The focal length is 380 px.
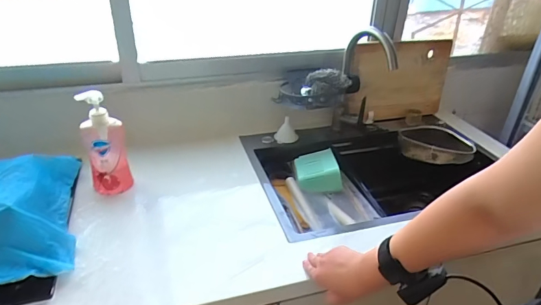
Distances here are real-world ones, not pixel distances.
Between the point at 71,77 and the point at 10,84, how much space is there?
13.4 cm

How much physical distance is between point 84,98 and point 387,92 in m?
0.84

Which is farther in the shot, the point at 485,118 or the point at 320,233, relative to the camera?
the point at 485,118

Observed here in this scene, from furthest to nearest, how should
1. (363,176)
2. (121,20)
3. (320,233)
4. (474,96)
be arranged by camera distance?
(474,96), (363,176), (121,20), (320,233)

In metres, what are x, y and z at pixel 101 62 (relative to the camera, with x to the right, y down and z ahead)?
(-0.424, -0.224, 0.957)

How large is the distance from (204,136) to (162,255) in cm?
47.5

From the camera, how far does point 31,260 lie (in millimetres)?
663

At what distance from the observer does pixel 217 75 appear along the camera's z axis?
1.02 metres

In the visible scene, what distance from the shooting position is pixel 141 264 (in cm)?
126.3

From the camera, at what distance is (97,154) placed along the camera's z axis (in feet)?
2.61

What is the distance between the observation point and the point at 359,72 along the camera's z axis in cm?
108.8

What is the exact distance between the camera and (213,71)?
1008mm

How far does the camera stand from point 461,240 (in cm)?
43.5

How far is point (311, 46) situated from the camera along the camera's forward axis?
158.8cm

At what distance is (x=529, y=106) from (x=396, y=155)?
512 millimetres

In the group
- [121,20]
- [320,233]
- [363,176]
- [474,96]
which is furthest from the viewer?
[474,96]

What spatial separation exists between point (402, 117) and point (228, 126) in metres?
0.56

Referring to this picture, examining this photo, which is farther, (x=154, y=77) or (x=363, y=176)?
(x=363, y=176)

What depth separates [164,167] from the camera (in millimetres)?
1138

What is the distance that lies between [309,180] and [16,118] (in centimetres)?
74.2

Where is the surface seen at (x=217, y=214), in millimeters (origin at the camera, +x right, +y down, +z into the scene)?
(-177, 209, 1287)

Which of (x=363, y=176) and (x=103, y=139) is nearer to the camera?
(x=103, y=139)

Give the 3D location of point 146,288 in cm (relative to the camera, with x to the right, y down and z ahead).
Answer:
(-41.7, 45.9, 128.6)
